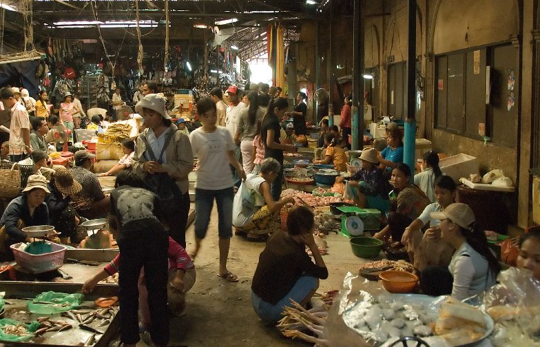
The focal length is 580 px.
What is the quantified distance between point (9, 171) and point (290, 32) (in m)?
27.2

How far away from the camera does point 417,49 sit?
13.7 metres

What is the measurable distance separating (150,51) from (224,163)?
24.3 meters

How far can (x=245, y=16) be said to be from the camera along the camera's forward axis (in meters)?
24.0

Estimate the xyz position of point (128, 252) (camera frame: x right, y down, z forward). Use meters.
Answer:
(-1.06, 0.59, 4.27)

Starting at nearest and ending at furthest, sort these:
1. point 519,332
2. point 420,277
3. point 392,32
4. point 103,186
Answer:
point 519,332 < point 420,277 < point 103,186 < point 392,32

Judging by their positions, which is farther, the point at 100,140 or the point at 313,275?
the point at 100,140

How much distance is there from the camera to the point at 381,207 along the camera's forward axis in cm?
822

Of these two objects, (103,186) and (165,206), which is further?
(103,186)

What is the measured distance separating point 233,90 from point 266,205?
3.44 metres

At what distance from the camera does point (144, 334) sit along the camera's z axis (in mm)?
4765

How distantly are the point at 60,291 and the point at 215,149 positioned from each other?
206 cm

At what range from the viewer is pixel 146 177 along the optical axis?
537cm

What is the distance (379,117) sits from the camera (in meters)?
18.6

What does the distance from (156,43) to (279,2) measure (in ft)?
24.9

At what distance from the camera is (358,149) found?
542 inches

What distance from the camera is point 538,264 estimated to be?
3.83 m

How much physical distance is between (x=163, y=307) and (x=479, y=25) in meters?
7.82

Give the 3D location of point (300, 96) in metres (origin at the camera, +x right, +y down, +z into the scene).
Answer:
(1.06, -2.68, 20.12)

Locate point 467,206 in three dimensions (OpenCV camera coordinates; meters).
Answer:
(1.48, 0.25, 4.41)

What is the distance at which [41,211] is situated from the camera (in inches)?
255

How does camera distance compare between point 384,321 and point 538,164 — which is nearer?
point 384,321

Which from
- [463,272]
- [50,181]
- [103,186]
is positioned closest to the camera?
[463,272]
